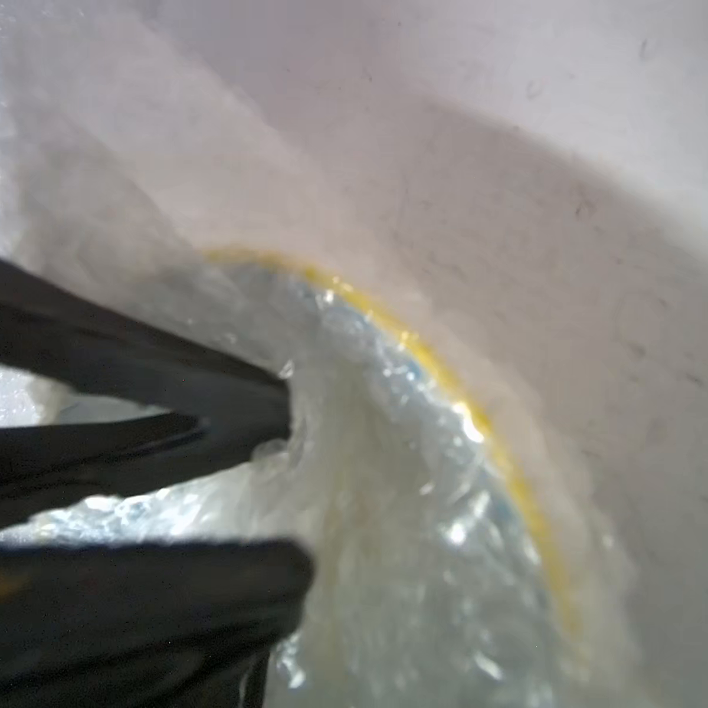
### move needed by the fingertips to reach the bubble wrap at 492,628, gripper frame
right: 0.020 m, down: 0.000 m, back: 0.011 m

